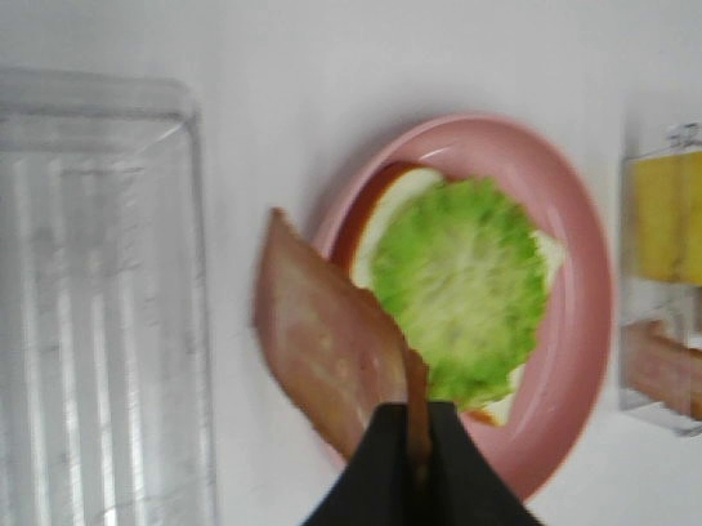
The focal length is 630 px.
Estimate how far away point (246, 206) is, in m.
0.284
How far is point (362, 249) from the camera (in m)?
0.292
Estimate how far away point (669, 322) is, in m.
0.413
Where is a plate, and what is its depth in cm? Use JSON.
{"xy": [465, 145], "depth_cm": 34.0}
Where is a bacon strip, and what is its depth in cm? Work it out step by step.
Pixel: (697, 383)
Opposite edges: (669, 406), (699, 349)
Size in the image = √((699 - 669)² + (406 - 349)²) = 64 px
Physical size ≈ 4.3 cm
Distance = focal length · physical size / size in the image = 630 · 4.3 / 64 = 42.3 cm
